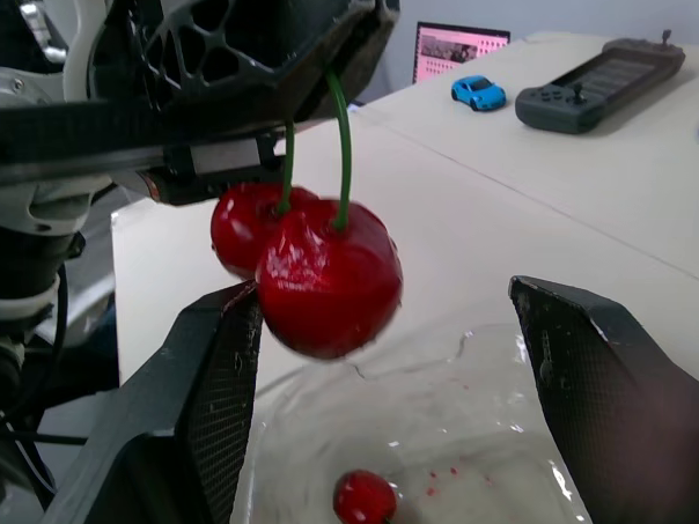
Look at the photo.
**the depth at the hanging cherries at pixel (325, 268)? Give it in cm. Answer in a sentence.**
In camera coordinates, the hanging cherries at pixel (325, 268) has a depth of 8.4 cm.

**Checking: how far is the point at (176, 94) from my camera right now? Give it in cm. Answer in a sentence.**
The distance from the camera to the point at (176, 94) is 8.2 cm.

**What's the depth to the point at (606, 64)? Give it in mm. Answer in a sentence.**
In camera coordinates, the point at (606, 64) has a depth of 552 mm.

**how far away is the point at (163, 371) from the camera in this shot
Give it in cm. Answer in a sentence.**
The distance between the lens and the point at (163, 371) is 6.3 cm.

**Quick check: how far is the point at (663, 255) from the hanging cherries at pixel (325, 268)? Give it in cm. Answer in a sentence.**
The estimated distance from the hanging cherries at pixel (325, 268) to the point at (663, 255) is 33.3 cm.

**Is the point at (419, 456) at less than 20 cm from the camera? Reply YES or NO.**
NO

